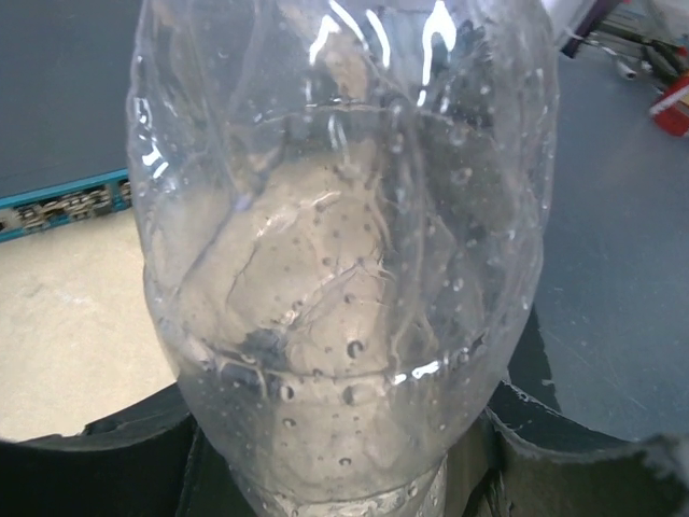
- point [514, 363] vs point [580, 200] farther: Point [580, 200]
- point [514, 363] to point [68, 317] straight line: 0.345 meters
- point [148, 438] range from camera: 0.068 meters
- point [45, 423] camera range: 0.295 meters
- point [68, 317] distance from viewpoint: 0.329 meters
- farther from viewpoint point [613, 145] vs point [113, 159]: Point [613, 145]
